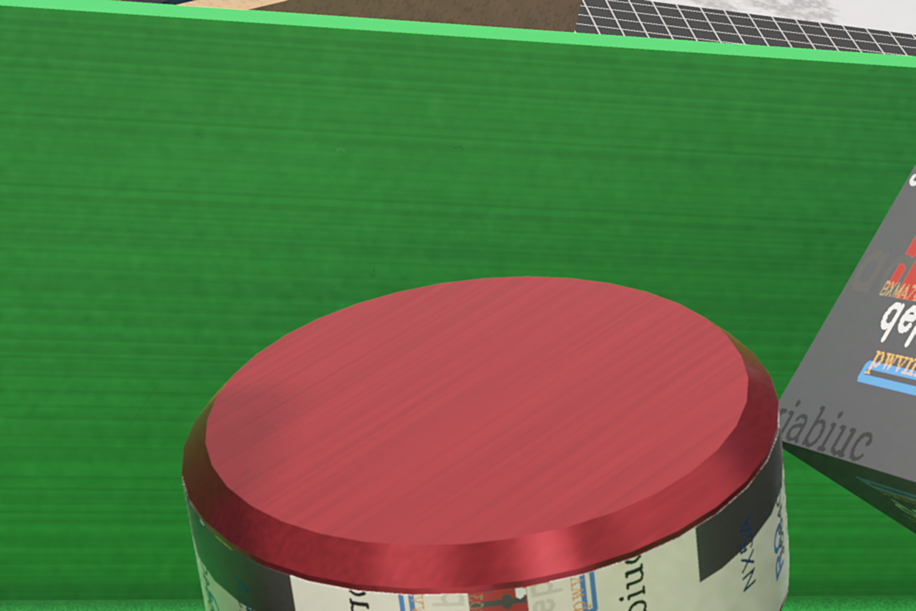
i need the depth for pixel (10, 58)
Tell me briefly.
Roughly 44.5cm.
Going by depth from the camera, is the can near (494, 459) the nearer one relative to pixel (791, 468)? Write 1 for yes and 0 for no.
1
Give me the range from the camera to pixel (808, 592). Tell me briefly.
Looks like 55.0cm.
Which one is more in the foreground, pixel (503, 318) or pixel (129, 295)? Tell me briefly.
That's pixel (503, 318).
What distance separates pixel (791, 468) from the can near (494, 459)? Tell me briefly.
Roughly 17.8cm.
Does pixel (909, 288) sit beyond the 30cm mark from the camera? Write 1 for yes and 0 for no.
1
